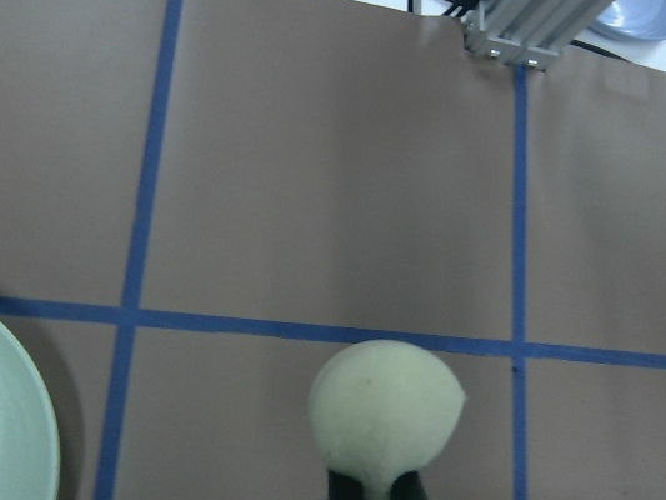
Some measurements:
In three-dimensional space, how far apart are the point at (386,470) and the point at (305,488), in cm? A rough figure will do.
Roughly 20 cm.
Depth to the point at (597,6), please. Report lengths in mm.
Somewhere near 379 mm.
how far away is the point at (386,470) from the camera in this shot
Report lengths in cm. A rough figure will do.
About 14 cm from the camera.
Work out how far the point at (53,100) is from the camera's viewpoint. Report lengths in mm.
Approximately 338 mm.
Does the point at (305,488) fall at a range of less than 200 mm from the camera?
nope
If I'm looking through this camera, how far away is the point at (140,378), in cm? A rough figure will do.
Around 31 cm.
